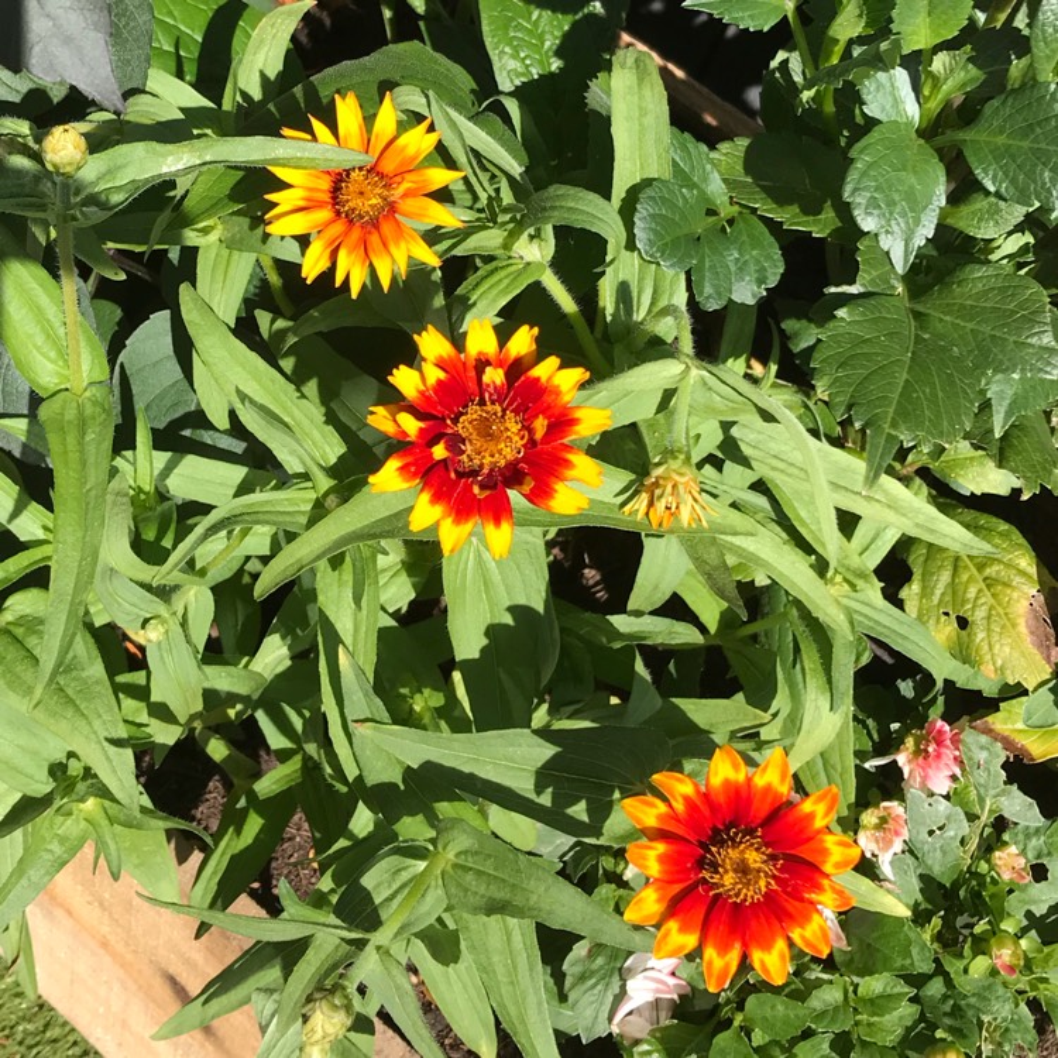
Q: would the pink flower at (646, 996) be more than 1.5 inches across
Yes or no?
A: No
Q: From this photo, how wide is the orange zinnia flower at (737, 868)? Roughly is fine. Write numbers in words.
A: Two inches
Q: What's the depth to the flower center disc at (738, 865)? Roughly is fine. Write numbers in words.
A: Twelve inches
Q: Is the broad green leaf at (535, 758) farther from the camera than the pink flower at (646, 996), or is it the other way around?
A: The pink flower
